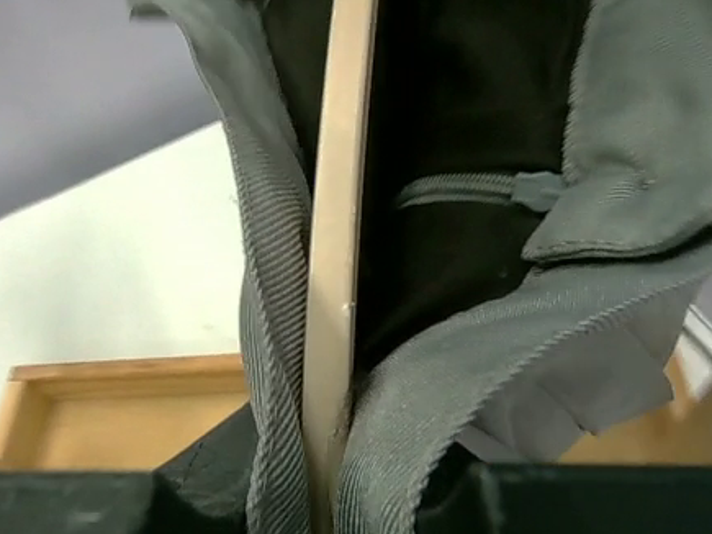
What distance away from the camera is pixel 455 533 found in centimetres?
3.1

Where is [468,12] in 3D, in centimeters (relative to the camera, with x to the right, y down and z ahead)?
(3.3, -7.4, 18.8)

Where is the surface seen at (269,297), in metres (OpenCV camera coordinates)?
(-0.013, 0.005, 0.098)

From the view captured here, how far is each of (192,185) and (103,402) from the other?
0.901 ft

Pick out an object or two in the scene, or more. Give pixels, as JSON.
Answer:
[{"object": "cloth", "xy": [467, 375]}]

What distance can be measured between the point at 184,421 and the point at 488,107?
0.471 metres

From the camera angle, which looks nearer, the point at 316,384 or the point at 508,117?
the point at 316,384

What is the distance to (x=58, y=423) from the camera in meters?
0.585

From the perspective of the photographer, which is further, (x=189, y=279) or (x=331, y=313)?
(x=189, y=279)

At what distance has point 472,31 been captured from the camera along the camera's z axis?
0.186m

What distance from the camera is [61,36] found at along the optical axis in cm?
68.8

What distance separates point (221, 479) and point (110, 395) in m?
0.561

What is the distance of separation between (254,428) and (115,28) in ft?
2.388

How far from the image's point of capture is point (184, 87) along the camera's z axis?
2.654 feet

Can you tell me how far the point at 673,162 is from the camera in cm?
13.8

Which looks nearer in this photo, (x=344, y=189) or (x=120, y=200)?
(x=344, y=189)

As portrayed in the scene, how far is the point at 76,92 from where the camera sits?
74.2 centimetres

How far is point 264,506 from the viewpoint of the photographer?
0.211ft
